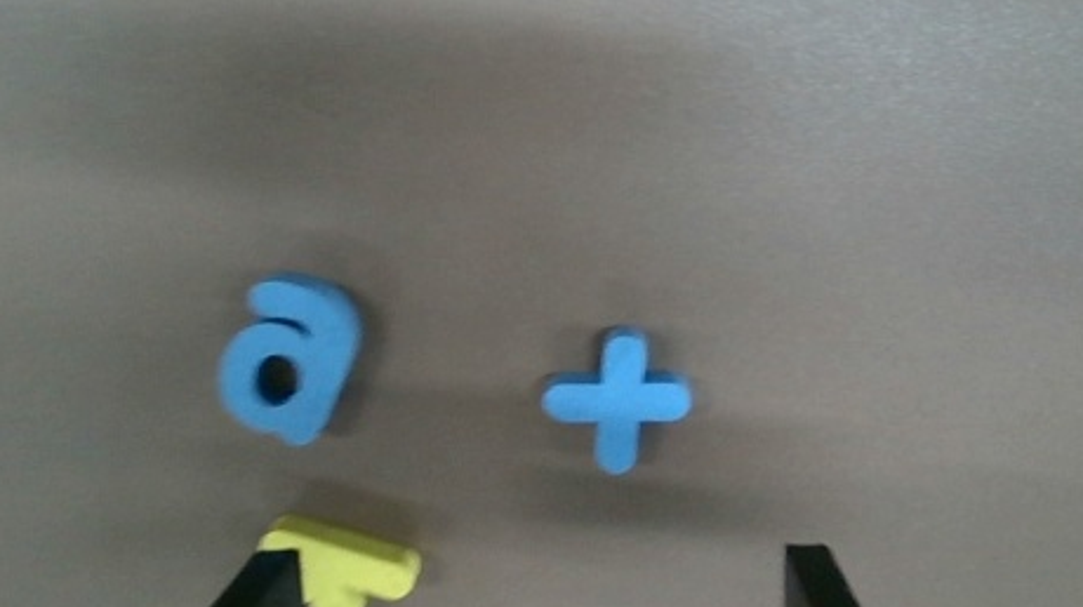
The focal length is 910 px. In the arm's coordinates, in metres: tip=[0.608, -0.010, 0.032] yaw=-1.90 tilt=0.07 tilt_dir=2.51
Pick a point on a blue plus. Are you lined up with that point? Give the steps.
Blue plus: at (615, 398)
Going straight down, the gripper lands at: (555, 487)
Error right in the image ~ 0.013 m
Error up in the image ~ 0.023 m
Image right, in the arm's axes = (cos(yaw), sin(yaw)) = (cos(-1.90), sin(-1.90)) = (-0.323, -0.946)
Image up, in the arm's axes = (-sin(yaw), cos(yaw)) = (0.946, -0.323)
Move = error right * image right + error up * image up = 0.013 * (-0.323, -0.946) + 0.023 * (0.946, -0.323) = (0.018, -0.020) m
Target = tip + move = (0.608, -0.010) + (0.018, -0.020) = (0.626, -0.030) m
Length of the move = sqrt(0.018**2 + (-0.020)**2) = 0.027 m
Lined up (within 0.02 m)? 0.027 >= 0.02, so no
